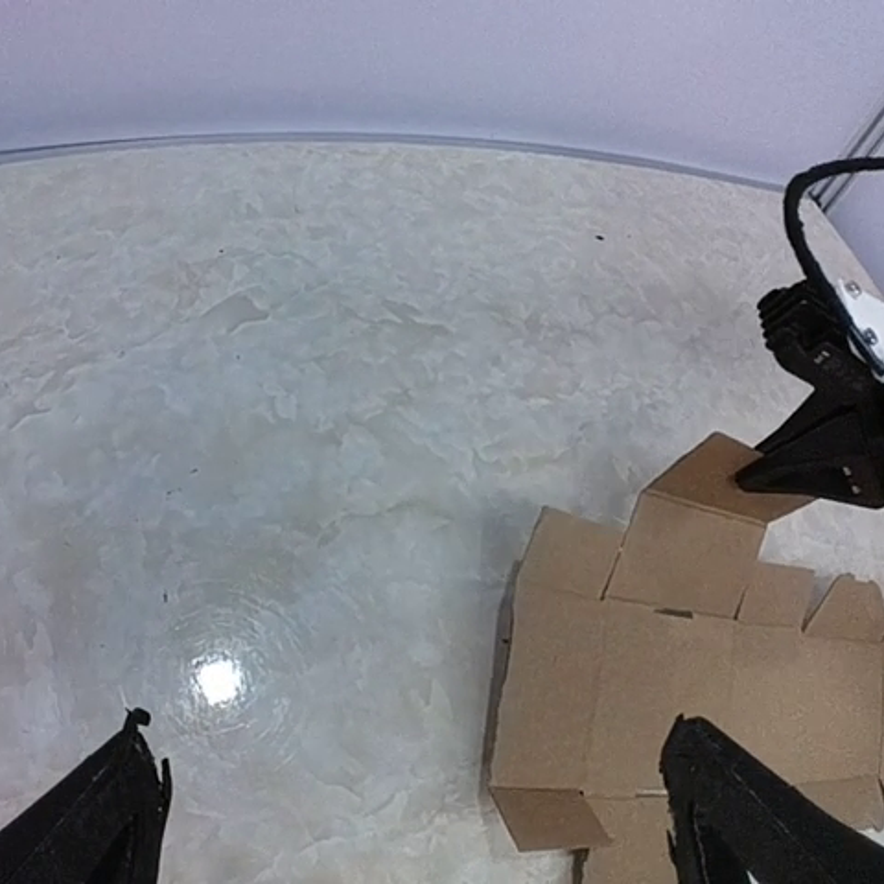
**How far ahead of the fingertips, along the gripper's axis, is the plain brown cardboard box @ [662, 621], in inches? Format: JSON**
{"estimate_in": 8.0}

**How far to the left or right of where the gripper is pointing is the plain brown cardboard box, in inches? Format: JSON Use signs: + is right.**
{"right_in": 5.9}

